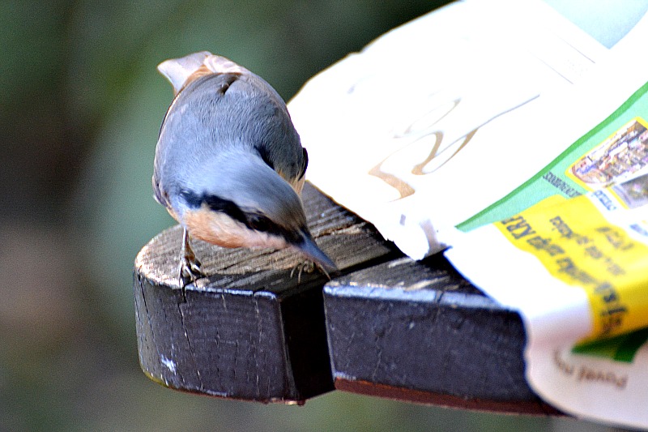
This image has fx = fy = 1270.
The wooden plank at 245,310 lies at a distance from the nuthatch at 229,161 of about 114 millimetres.
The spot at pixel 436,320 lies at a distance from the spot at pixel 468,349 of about 17 millimetres.
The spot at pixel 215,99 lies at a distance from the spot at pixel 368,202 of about 144 millimetres.
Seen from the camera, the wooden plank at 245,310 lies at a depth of 554 millimetres.
